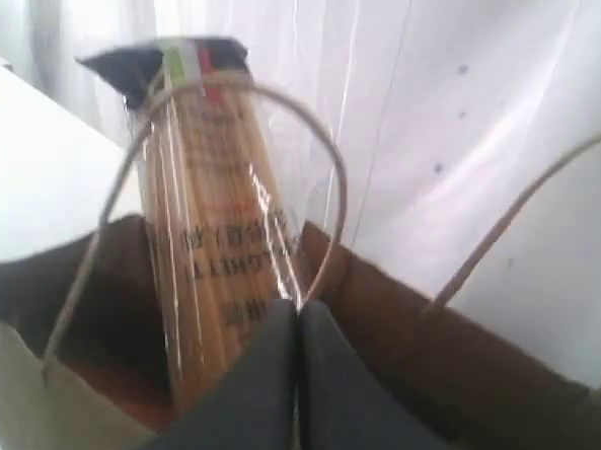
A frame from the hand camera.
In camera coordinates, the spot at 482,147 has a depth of 50.2 centimetres.
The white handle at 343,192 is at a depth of 64.9 centimetres.
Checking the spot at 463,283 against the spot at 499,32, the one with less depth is the spot at 499,32.
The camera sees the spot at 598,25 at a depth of 38.5 centimetres.
